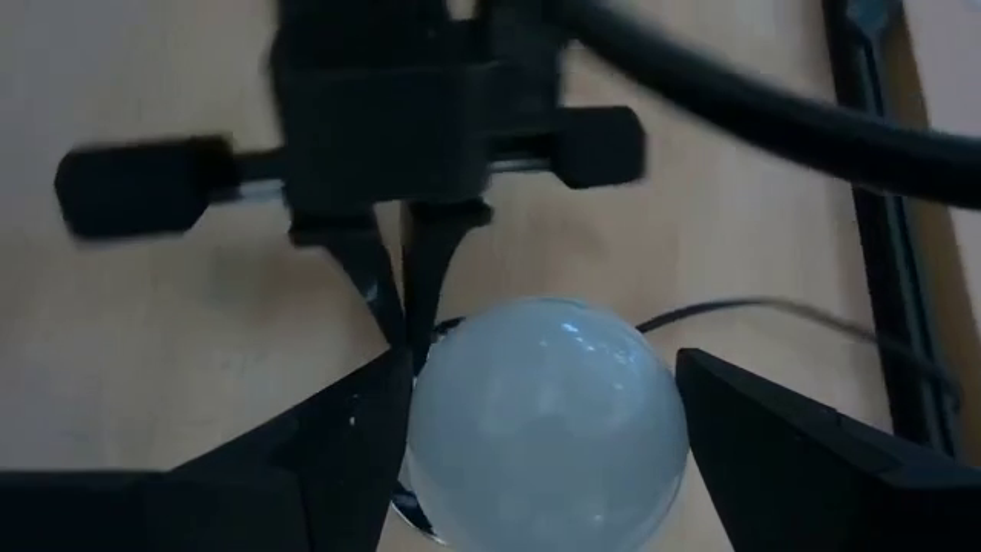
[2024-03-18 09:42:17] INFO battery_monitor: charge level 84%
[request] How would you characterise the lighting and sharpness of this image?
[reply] Dim and somewhat blurry
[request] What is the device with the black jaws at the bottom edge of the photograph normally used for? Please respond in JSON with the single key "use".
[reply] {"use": "grasping and holding objects"}
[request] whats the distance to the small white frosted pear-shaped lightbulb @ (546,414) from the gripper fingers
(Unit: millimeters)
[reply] 18mm, roughly.
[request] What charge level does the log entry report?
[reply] 84%
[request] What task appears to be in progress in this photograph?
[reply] A gripper appears to be grasping or handling a rounded white object above a light wooden surface.
